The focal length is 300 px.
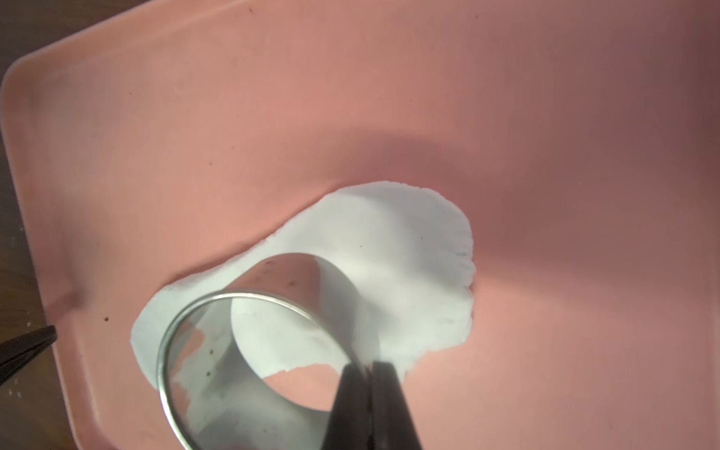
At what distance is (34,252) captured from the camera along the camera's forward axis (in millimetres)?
209

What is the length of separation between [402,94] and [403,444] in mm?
130

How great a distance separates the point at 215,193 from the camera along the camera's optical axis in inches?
6.79

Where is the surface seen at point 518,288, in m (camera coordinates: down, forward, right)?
(0.027, 0.146, 0.074)

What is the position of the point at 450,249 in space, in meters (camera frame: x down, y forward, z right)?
(0.011, 0.148, 0.044)

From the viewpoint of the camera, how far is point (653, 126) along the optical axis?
12.6 centimetres

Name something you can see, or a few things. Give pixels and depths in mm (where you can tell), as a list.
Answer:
- pink tray (560, 128): 133 mm
- white dough sheet (412, 265): 151 mm
- metal ring cutter (284, 279)

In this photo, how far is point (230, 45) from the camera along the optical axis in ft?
0.521

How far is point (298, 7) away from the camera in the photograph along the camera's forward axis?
149mm

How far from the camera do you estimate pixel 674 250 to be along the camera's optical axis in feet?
0.427

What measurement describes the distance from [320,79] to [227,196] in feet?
0.270

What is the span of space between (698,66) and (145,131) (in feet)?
0.900

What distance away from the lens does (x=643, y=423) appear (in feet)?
0.468

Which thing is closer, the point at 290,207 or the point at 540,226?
the point at 540,226

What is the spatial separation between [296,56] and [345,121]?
42mm

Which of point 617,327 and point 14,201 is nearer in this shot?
point 617,327

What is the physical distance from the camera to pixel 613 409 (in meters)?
0.145
